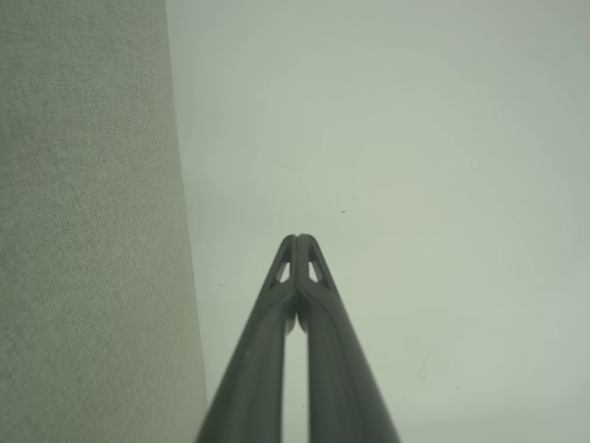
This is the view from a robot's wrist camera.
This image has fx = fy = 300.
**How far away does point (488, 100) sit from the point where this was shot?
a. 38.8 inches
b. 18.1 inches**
b.

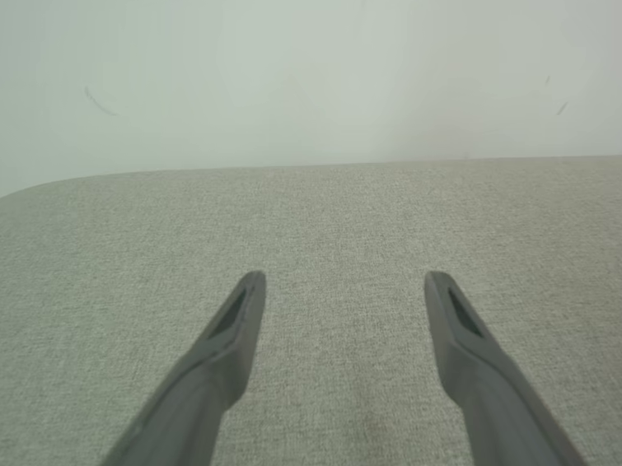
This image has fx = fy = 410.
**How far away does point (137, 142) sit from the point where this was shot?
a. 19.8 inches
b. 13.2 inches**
a.

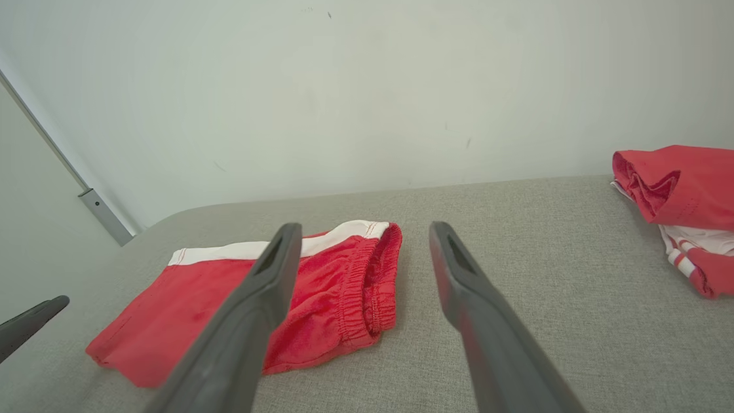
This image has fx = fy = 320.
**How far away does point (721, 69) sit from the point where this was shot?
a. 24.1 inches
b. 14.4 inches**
b.

